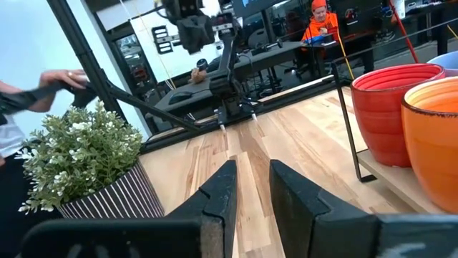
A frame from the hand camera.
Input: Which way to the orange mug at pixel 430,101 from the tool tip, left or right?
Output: With the gripper as reference, the orange mug at pixel 430,101 sits to the right.
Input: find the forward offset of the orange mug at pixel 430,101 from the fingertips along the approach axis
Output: The remaining forward travel before the fingers are even with the orange mug at pixel 430,101 is 110 mm.
